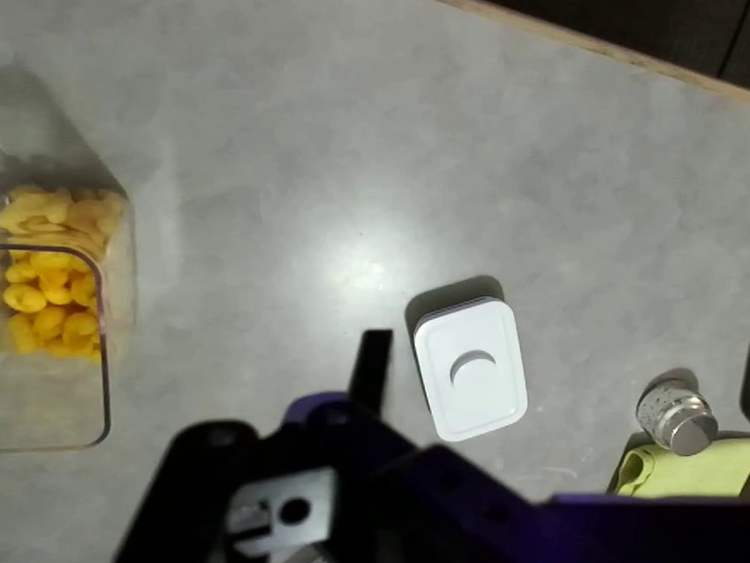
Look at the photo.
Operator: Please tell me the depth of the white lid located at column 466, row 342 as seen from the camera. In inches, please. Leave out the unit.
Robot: 26.1
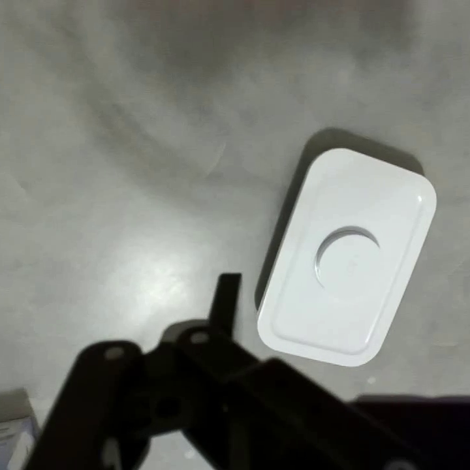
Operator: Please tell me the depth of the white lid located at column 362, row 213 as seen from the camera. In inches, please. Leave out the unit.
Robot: 14.0
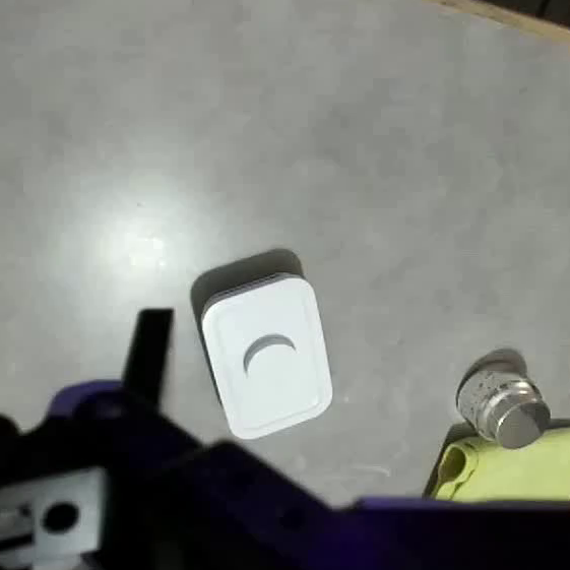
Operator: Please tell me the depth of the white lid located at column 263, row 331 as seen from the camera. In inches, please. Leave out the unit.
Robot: 26.4
